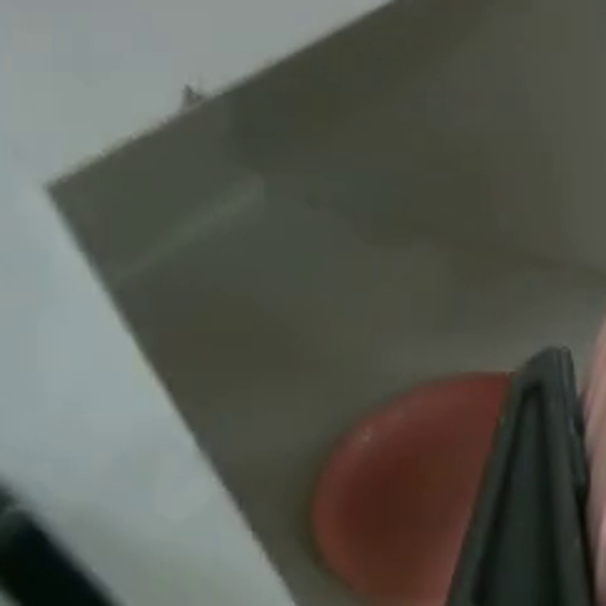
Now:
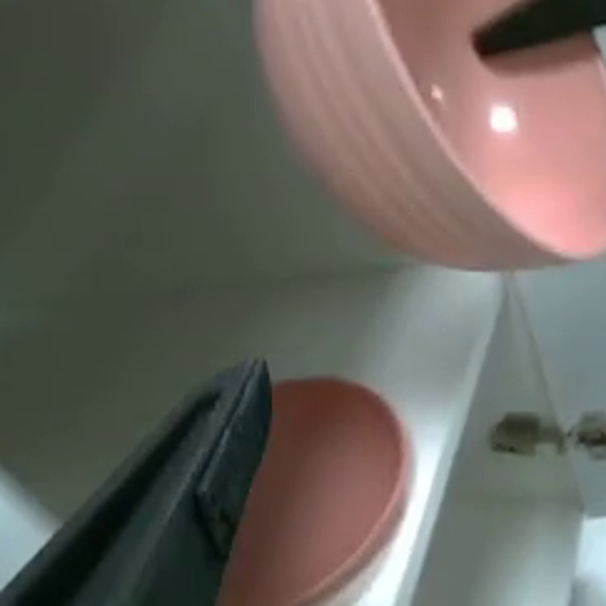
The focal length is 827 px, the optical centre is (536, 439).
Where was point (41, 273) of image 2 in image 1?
[339, 176]
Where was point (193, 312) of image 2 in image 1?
[456, 259]
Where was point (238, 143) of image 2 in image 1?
[555, 117]
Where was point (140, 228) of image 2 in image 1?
[438, 166]
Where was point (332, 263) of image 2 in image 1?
[602, 258]
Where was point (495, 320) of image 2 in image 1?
out of view
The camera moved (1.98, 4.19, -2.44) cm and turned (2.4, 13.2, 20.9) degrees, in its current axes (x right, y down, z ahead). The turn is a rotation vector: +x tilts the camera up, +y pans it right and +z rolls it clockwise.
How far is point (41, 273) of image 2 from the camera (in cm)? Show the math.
Match in image 1: (339, 176)
Lens distortion: too large to triangulate
Depth by eye ≈ 63.8 cm
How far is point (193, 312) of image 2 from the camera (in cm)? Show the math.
Match in image 1: (456, 259)
Lens distortion: small
Corrected for the turn = (456, 259) rotated by (-2.4, -13.2, -20.9) degrees = (204, 363)
Shift in y = 363 − 312 = 51 px
Pixels from centre = 363 − 439 = -76 px
Depth = (focal length × move down − pixels from centre × move ahead) ÷ shift = (827 × 4.19 − (-76) × (-2.44)) ÷ 51 = (3465.13 − 185.44) ÷ 51 = 3279.69 ÷ 51 = 64.3 cm
